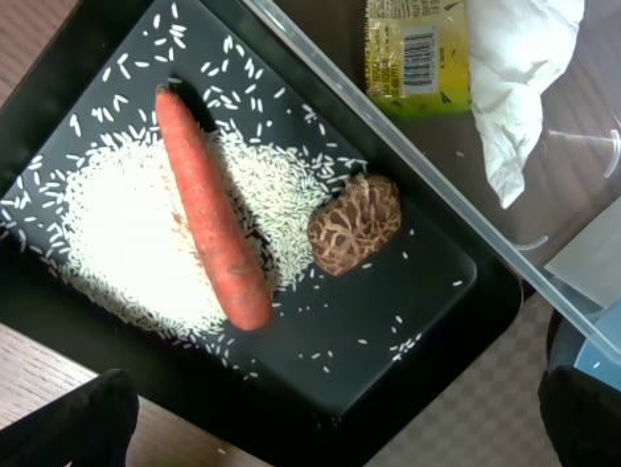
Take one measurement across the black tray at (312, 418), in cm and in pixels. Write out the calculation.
Physical size: about 27.4 cm
Edges: (16, 91), (430, 398)
Size in pixels = sqrt((430 - 16)^2 + (398 - 91)^2) = 515 px
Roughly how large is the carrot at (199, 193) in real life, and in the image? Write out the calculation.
Physical size: about 13.3 cm
Edges: (156, 95), (258, 327)
Size in pixels = sqrt((258 - 156)^2 + (327 - 95)^2) = 253 px
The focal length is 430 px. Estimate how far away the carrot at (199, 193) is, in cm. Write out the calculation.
Distance = focal length * physical size / size in pixels = 430 * 13.3 / 253 = 22.6 cm
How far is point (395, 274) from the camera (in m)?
0.280
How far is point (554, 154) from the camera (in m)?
0.273
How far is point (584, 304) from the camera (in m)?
0.250
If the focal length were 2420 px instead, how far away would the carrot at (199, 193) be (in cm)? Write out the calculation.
Distance = focal length * physical size / size in pixels = 2420 * 13.3 / 253 = 127.2 cm
